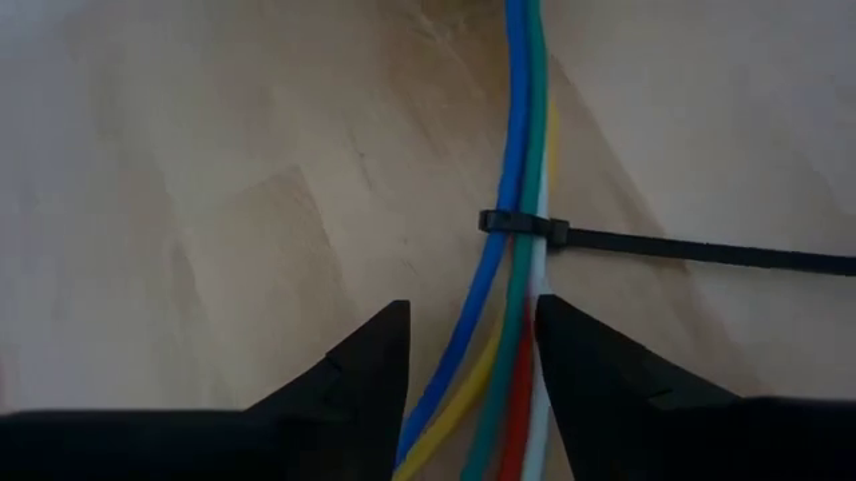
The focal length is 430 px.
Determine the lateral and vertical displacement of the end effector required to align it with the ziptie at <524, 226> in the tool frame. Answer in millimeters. right: 14 mm and up: 22 mm
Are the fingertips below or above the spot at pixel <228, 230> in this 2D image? below
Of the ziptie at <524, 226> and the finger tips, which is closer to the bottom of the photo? the finger tips
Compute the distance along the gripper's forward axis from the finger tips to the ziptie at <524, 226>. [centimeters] 1.0 cm
